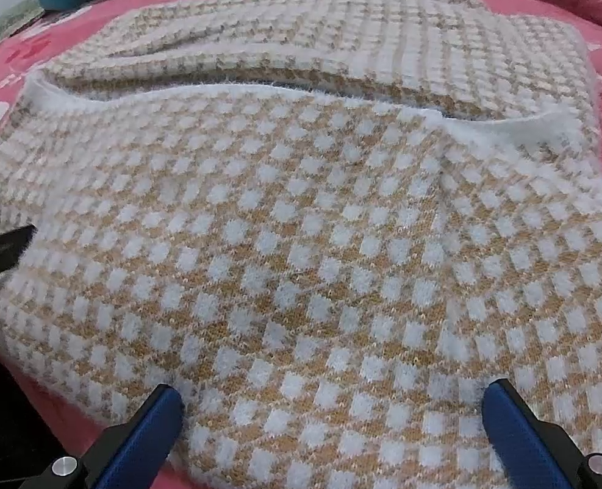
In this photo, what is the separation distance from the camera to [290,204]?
0.13 meters

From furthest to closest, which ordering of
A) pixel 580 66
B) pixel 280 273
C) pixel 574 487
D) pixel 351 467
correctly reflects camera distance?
pixel 580 66, pixel 280 273, pixel 351 467, pixel 574 487

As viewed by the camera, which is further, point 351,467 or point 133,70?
point 133,70

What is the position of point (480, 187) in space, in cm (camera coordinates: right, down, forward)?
(6.8, -2.3, 13.2)

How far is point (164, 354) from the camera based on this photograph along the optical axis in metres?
0.11

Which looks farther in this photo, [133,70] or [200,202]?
[133,70]

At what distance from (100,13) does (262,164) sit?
66.8 centimetres

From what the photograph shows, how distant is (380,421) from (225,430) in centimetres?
4.5

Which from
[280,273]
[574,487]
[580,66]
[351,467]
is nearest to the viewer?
[574,487]

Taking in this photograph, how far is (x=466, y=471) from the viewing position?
0.08 meters

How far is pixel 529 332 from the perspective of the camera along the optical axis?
100 mm

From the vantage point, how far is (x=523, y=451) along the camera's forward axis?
0.07 m

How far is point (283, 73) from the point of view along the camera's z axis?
17.3 cm

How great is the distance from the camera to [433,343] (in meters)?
0.10

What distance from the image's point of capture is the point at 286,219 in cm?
12.7

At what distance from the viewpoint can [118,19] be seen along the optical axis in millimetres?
286

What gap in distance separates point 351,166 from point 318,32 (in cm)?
11.7

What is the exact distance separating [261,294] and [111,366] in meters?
0.06

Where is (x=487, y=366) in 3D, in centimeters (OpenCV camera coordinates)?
(5.6, 3.6, 9.9)

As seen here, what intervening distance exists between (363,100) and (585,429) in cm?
15.1

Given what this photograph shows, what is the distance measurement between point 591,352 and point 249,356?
0.11 metres

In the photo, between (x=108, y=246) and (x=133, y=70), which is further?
(x=133, y=70)

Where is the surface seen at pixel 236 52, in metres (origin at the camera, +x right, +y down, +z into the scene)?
(-0.036, -0.104, 0.182)
